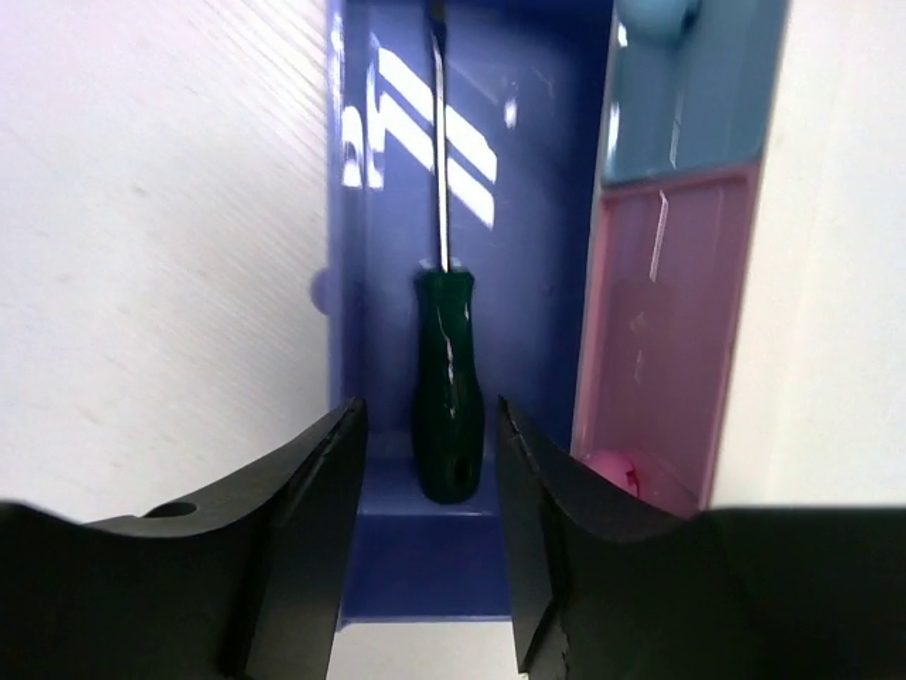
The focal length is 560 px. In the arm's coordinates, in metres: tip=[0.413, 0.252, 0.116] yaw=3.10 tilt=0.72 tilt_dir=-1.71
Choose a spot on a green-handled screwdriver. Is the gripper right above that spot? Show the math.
Green-handled screwdriver: at (449, 384)
Going straight down, the gripper lands at: (421, 352)
Offset right in the picture ~ 0.012 m
Offset up in the picture ~ -0.013 m
Picture right, in the arm's axes = (cos(yaw), sin(yaw)) = (cos(3.10), sin(3.10)) = (-0.999, 0.042)
Picture up, in the arm's axes = (-sin(yaw), cos(yaw)) = (-0.042, -0.999)
Move = offset right * picture right + offset up * picture up = 0.012 * (-0.999, 0.042) + (-0.013) * (-0.042, -0.999) = (-0.011, 0.013) m
New position = tip + move = (0.413, 0.252) + (-0.011, 0.013) = (0.402, 0.265) m
Length of the move = sqrt((-0.011)**2 + 0.013**2) = 0.017 m
Lined up (within 0.02 m)? 0.017 < 0.02, so yes
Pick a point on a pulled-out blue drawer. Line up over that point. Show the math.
Pulled-out blue drawer: at (538, 170)
Going straight down, the gripper lands at: (421, 352)
Offset right in the picture ~ 0.049 m
Offset up in the picture ~ 0.075 m
Picture right, in the arm's axes = (cos(yaw), sin(yaw)) = (cos(3.10), sin(3.10)) = (-0.999, 0.042)
Picture up, in the arm's axes = (-sin(yaw), cos(yaw)) = (-0.042, -0.999)
Move = offset right * picture right + offset up * picture up = 0.049 * (-0.999, 0.042) + 0.075 * (-0.042, -0.999) = (-0.052, -0.073) m
New position = tip + move = (0.413, 0.252) + (-0.052, -0.073) = (0.361, 0.179) m
Length of the move = sqrt((-0.052)**2 + (-0.073)**2) = 0.090 m
Lined up to begin with (within 0.02 m)? 0.090 >= 0.02, so no
